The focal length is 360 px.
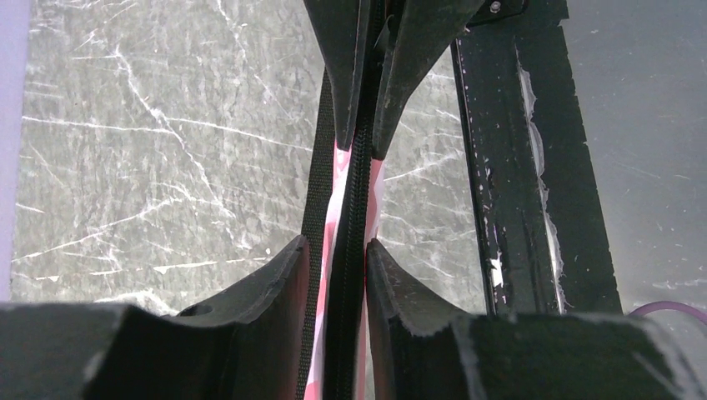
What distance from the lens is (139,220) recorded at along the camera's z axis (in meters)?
0.517

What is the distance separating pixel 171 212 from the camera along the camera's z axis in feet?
1.658

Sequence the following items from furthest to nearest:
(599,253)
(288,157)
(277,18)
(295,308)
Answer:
(277,18) > (288,157) > (599,253) > (295,308)

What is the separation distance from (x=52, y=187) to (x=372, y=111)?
2.160 ft

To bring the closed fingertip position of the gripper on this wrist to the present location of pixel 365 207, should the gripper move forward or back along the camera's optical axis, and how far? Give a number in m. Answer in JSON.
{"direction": "back", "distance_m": 0.019}

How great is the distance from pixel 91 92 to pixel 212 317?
670mm

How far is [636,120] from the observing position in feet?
1.232

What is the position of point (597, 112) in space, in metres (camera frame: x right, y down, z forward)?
(0.265, -0.097, 0.385)

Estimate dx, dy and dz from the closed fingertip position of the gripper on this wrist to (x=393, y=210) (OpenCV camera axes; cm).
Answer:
(5.5, -0.8, 28.0)

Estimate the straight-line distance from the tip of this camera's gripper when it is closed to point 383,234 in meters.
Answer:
0.283

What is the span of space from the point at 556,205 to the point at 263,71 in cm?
40.8

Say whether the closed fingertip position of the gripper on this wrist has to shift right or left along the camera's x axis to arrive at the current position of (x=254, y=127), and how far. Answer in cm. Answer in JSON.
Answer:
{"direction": "left", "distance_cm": 12.8}

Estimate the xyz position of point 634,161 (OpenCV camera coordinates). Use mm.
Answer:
(294, -43, 370)

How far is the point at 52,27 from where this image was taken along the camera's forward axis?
0.617 m

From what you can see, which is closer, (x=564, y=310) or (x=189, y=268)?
(x=564, y=310)

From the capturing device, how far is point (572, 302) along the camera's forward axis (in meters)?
0.366

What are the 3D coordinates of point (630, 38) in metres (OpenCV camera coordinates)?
(0.303, -0.178, 0.388)

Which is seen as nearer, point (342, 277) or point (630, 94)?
point (342, 277)

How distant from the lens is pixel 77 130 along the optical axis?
0.571 meters

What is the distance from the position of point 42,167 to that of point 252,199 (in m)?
0.388

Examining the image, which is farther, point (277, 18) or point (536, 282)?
point (277, 18)

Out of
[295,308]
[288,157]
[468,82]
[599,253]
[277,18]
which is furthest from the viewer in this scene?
[277,18]

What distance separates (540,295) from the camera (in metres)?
0.376

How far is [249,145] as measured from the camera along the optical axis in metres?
0.490

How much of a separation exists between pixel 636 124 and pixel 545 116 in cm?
8.9

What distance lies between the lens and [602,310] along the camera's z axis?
359mm

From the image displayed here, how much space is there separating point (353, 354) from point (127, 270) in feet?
1.667
